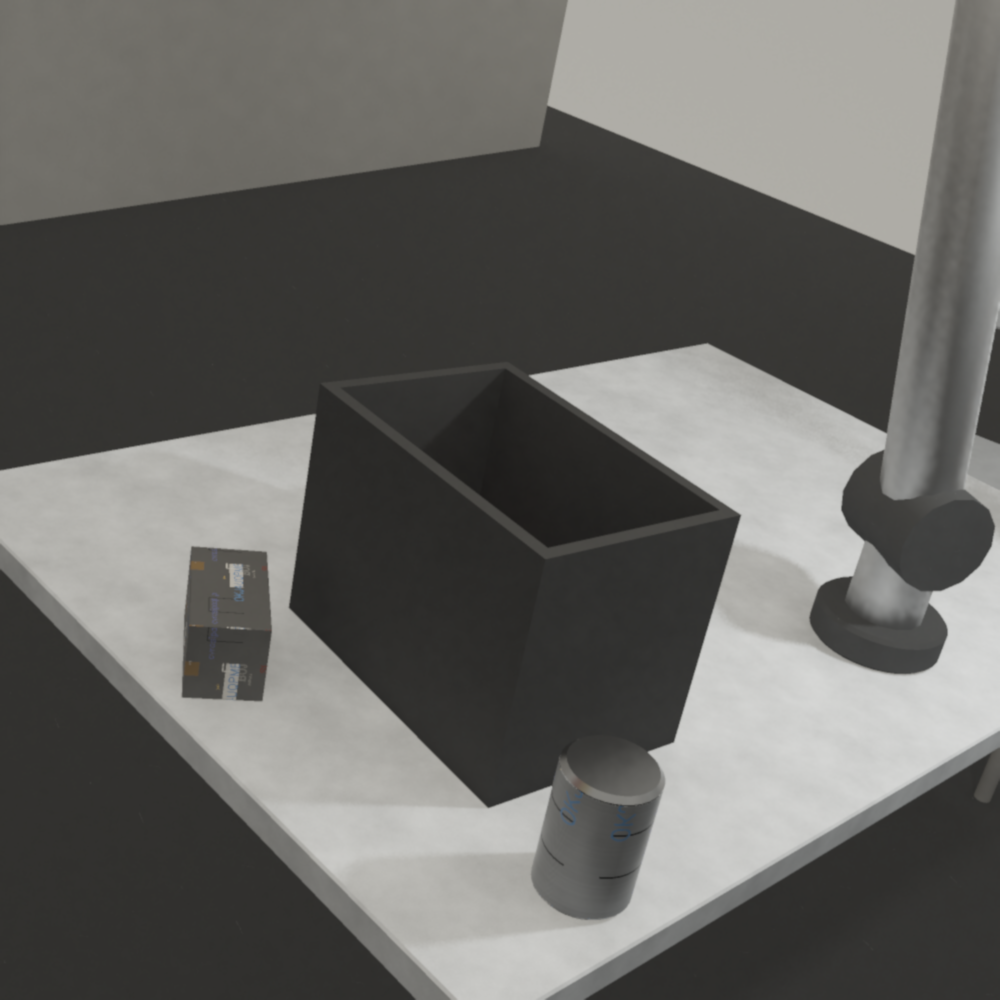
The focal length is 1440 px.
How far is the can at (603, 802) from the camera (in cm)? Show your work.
True size: about 12.7 cm
Edge pixels: (575, 917), (620, 738)
Size in pixels = sqrt((620 - 575)^2 + (917 - 738)^2) = 185 px
Depth = focal length * true size / size in pixels = 1440 * 12.7 / 185 = 98.9 cm
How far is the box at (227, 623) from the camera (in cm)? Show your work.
True size: about 6.7 cm
Edge pixels: (184, 621), (271, 626)
Size in pixels = sqrt((271 - 184)^2 + (626 - 621)^2) = 87 px
Depth = focal length * true size / size in pixels = 1440 * 6.7 / 87 = 110.9 cm
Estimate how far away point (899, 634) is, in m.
1.378
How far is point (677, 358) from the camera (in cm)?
205.8
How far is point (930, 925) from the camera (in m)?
2.139
